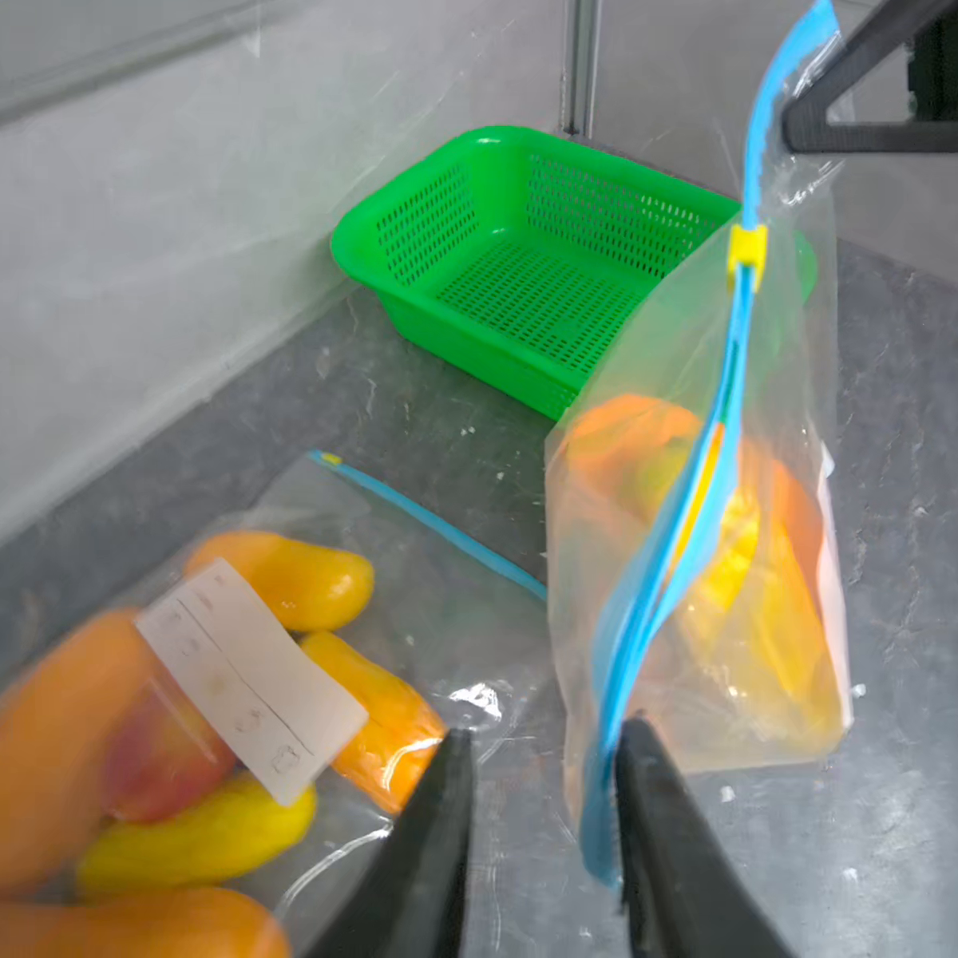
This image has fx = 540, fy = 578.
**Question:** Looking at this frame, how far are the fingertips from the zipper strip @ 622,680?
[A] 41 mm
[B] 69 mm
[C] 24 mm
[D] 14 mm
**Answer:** C

